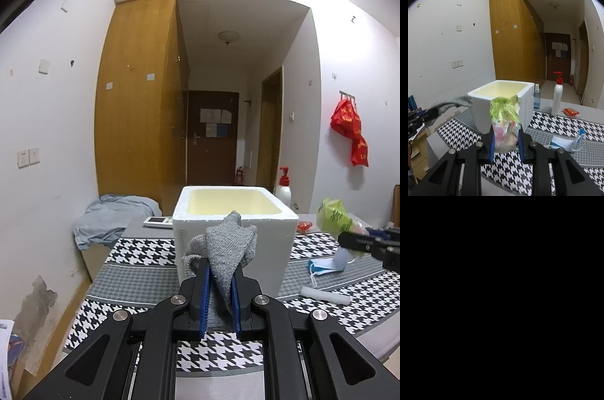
distance from the tall wooden wardrobe seen at 137,123 to the point at 380,191 ... 2.53 m
range delta the point at 103,107 minus the white foam box seen at 270,245 ... 1.05 m
the tall wooden wardrobe seen at 137,123 range from camera ... 1.35 m
the white foam box seen at 270,245 / the dark brown door seen at 211,139 distance ... 3.84 m
the point at 318,101 ↔ the point at 232,64 distance ... 2.63 m
range to the dark brown door seen at 211,139 ... 3.84 m
